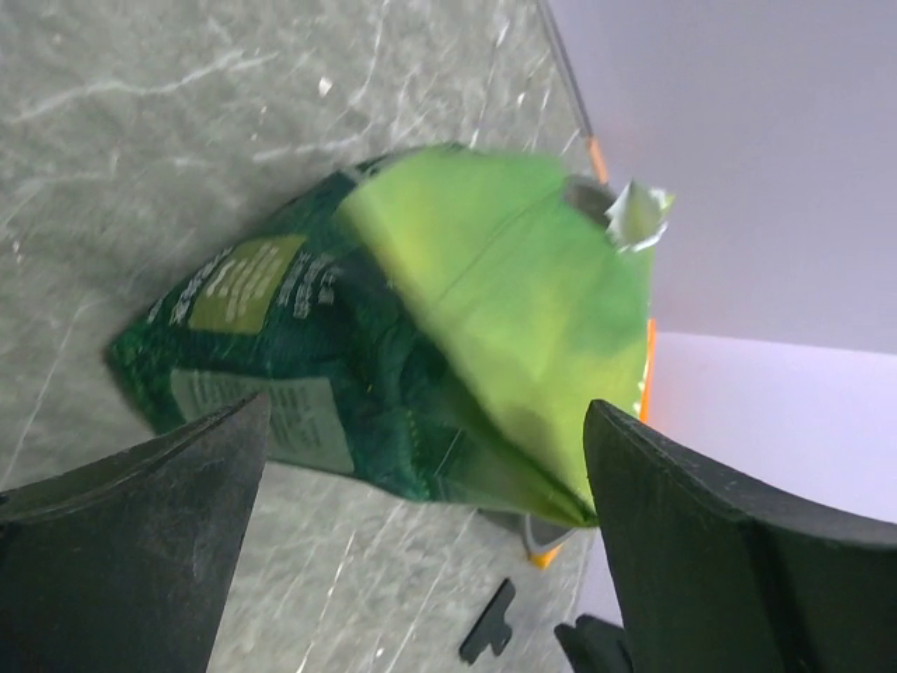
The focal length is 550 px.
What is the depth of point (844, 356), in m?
0.869
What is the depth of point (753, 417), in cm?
88.8
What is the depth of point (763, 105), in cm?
57.8
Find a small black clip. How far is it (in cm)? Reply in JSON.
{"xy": [491, 630], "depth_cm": 55.5}
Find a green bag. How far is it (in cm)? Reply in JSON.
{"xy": [428, 314], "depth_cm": 14.3}
